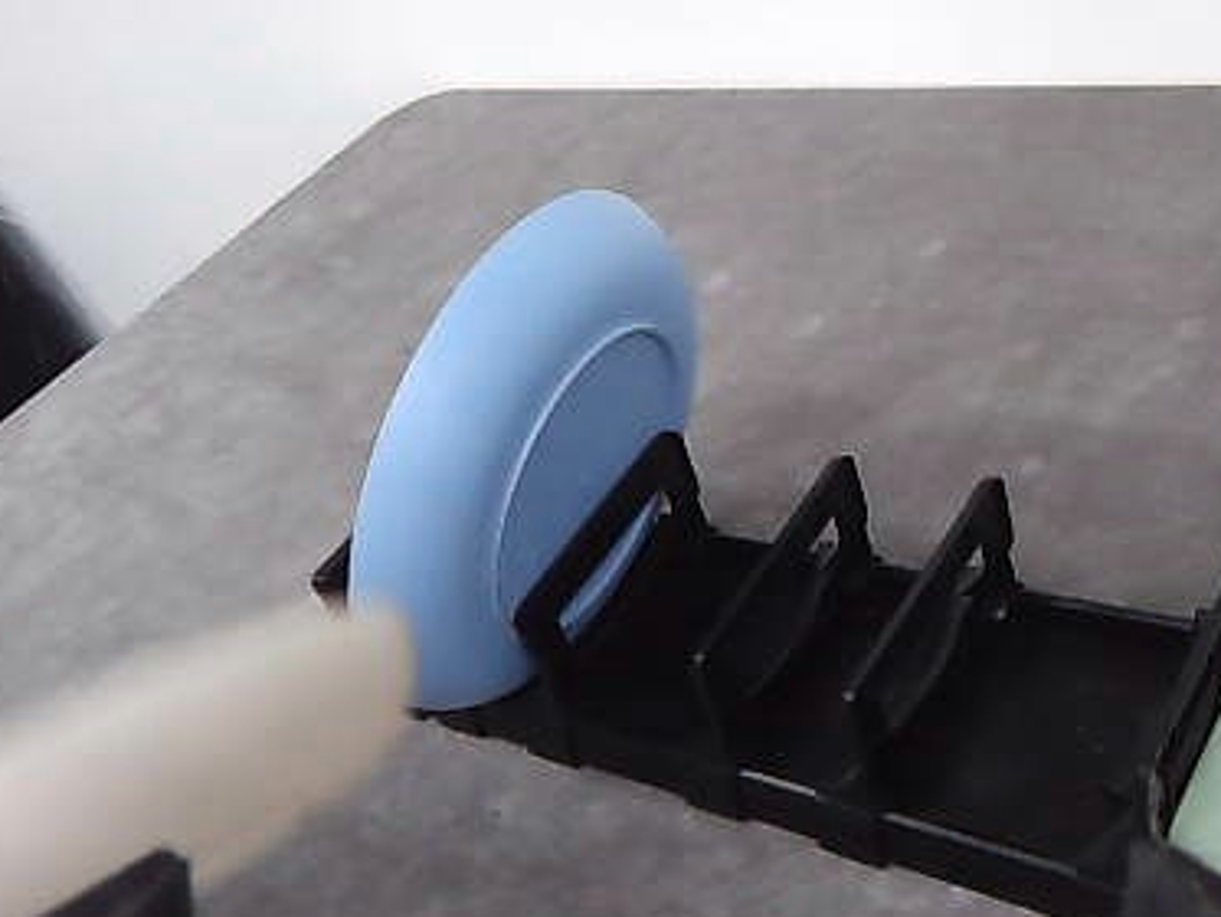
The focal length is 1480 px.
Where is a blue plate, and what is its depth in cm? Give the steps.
Position in the image: (554, 361)
Endpoints: (409, 618), (650, 224)
Apparent span = sqrt((650 - 409)**2 + (618 - 224)**2) = 462 px
Actual span ~ 15.9 cm
Distance = focal length * actual span / apparent span = 1480 * 15.9 / 462 = 50.9 cm
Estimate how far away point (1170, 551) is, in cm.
53.9
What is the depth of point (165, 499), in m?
0.806
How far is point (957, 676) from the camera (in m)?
0.520
